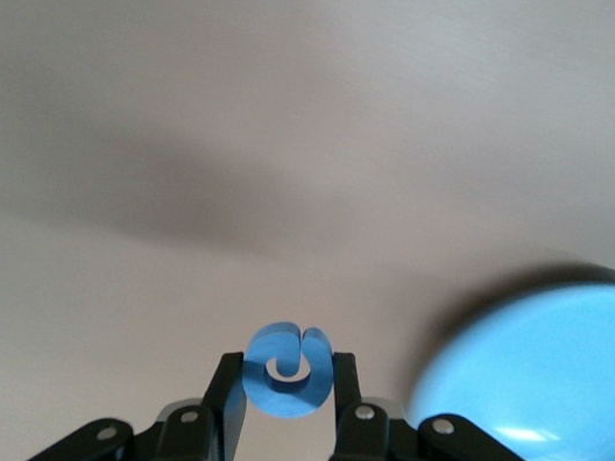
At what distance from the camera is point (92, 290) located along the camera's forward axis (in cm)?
27.3

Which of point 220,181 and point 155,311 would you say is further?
point 155,311

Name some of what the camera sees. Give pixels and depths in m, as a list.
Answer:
- blue curled letter (290, 368): 0.148 m

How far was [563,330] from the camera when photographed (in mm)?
284

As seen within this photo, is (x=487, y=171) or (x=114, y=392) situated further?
(x=114, y=392)

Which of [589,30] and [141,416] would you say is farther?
[141,416]

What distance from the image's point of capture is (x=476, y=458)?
0.320 ft

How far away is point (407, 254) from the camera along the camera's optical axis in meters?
0.266

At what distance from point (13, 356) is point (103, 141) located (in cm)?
16.3

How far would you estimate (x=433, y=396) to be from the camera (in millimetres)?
292

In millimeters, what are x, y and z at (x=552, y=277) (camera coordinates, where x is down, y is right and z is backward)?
(29, 151, -275)

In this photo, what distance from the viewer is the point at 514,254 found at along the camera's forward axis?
0.877 feet

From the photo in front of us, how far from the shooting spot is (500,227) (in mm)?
259

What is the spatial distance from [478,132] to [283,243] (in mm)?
123

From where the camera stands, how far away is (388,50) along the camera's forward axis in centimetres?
21.6

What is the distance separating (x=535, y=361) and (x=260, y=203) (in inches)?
8.21

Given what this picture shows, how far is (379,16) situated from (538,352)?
0.231 meters

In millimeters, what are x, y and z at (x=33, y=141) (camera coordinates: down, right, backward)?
(-46, -141, -232)
